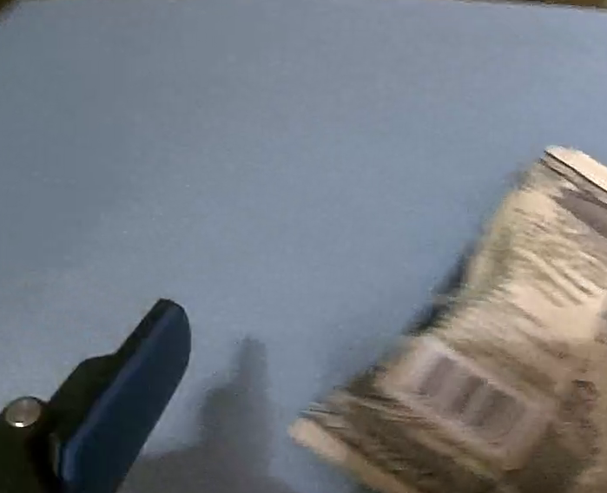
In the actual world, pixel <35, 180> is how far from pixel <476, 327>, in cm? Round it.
17
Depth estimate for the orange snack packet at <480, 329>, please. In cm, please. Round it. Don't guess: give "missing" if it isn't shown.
missing
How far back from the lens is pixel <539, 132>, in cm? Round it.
18
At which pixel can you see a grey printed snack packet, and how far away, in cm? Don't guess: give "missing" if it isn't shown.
<536, 355>, 12 cm
